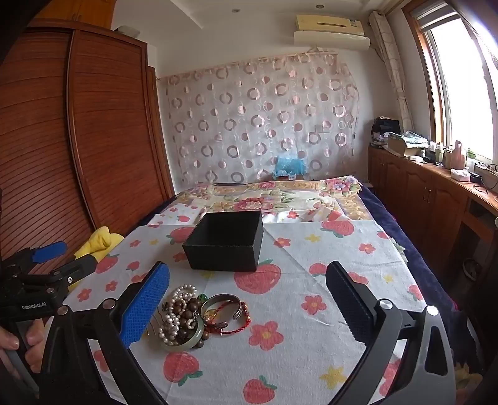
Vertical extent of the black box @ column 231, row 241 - 5.6 centimeters
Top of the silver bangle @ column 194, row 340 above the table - 2.3 centimeters
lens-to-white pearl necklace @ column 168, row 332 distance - 20.0 centimeters
